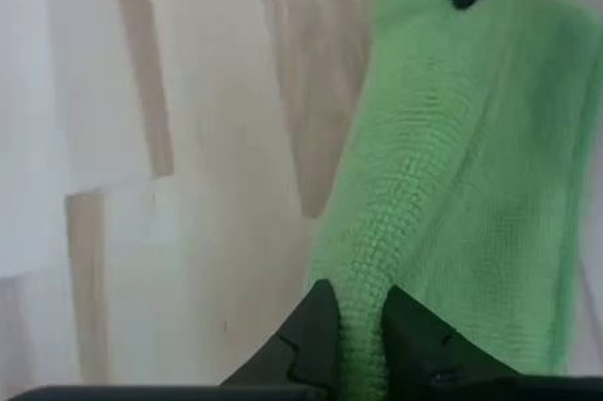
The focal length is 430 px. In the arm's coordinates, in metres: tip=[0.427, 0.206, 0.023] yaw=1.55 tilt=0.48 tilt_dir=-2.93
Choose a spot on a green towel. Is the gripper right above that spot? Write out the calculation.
Green towel: pixel (450, 219)
Going straight down, the gripper lands at: (345, 295)
Offset right in the image ≈ 0.034 m
Offset up in the image ≈ 0.024 m
Image right, in the arm's axes = (cos(yaw), sin(yaw)) = (cos(1.55), sin(1.55)) = (0.021, 1.000)
Image up, in the arm's axes = (-sin(yaw), cos(yaw)) = (-1.000, 0.021)
Move = offset right × image right + offset up × image up = 0.034 × (0.021, 1.000) + 0.024 × (-1.000, 0.021) = (-0.023, 0.035) m
Goal = tip + move = (0.427, 0.206) + (-0.023, 0.035) = (0.404, 0.241) m
Distance to move = √((-0.023)² + 0.035²) = 0.042 m
Lined up (within 0.02 m)? 0.042 ≥ 0.02, so no
